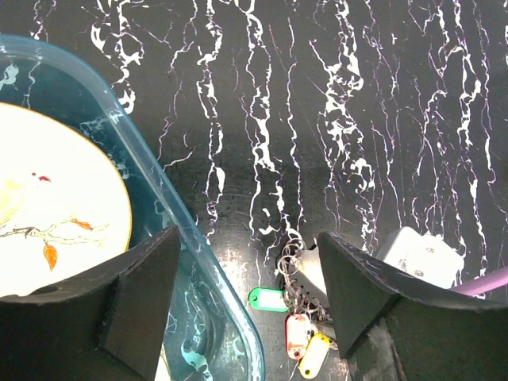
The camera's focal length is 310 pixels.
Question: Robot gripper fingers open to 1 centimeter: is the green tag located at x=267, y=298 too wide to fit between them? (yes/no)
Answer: Yes.

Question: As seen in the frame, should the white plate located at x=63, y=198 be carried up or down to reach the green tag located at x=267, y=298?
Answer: Down.

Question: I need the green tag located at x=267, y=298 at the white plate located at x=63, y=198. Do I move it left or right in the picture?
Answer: Left.

